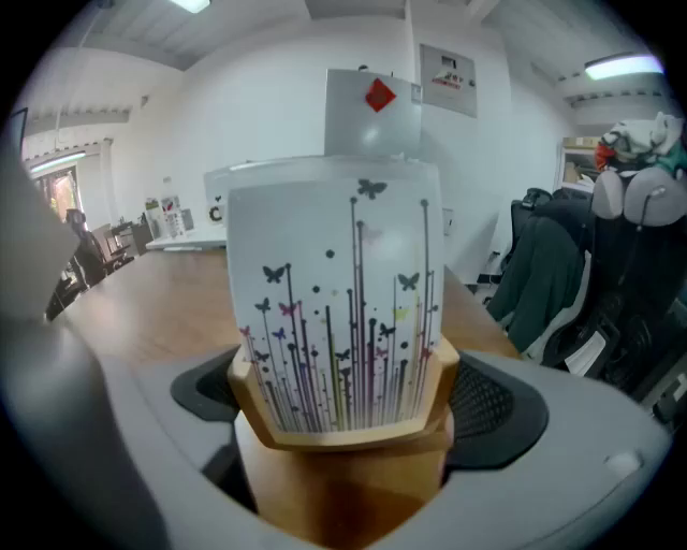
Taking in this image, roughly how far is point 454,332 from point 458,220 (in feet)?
4.407

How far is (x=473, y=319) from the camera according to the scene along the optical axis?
20.0 cm

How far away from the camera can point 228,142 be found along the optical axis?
112.6 centimetres

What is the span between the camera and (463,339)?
170 mm

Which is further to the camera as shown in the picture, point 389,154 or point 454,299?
point 389,154

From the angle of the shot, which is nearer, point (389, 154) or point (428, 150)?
point (389, 154)

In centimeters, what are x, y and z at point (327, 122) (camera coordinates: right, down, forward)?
(-8.8, -73.2, 62.5)

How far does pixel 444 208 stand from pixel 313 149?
1177mm

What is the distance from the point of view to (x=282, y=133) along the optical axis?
1102 millimetres

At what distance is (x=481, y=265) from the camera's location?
130.5cm

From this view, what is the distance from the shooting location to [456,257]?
4.257 ft

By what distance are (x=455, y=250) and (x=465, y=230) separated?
19.7 cm

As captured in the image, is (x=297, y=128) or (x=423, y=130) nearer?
(x=423, y=130)

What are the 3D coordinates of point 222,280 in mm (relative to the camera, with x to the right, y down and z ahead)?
(-245, 17, 278)

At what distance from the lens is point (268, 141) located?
1.135 meters

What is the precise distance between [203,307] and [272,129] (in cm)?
163.6

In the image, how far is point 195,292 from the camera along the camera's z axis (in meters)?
0.244

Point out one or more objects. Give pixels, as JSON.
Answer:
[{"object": "card holder", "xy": [341, 429]}]
